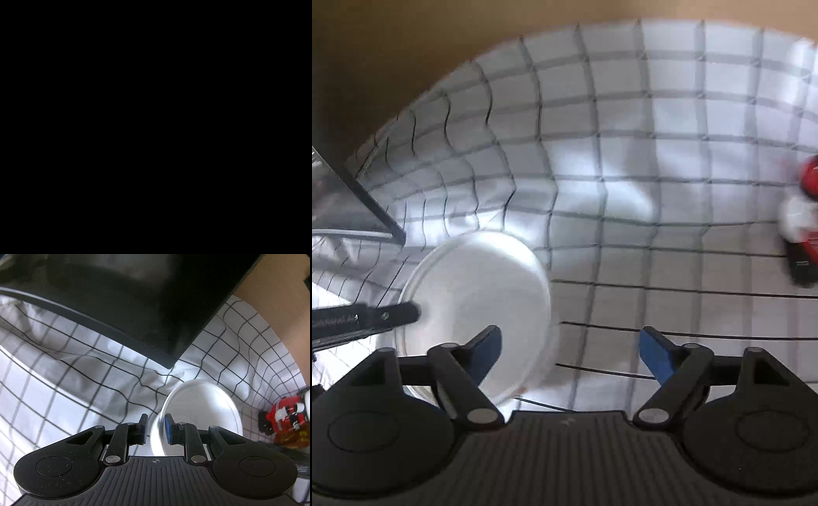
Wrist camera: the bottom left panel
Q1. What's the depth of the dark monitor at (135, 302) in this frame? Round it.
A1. 12 centimeters

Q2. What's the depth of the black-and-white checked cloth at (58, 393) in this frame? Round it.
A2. 14 centimeters

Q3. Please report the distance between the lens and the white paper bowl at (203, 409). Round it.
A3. 20 centimeters

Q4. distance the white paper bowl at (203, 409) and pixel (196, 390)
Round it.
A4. 3 centimeters

